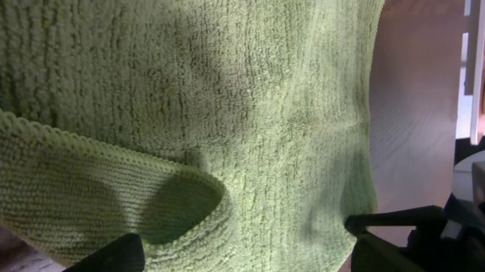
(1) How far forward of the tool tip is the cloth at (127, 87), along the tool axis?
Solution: 0.041 meters.
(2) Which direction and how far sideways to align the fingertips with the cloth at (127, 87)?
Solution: Left: 0.047 meters.
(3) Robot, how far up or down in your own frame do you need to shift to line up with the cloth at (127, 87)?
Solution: Up: 0.047 meters.
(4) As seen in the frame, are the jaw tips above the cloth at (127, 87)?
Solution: No.
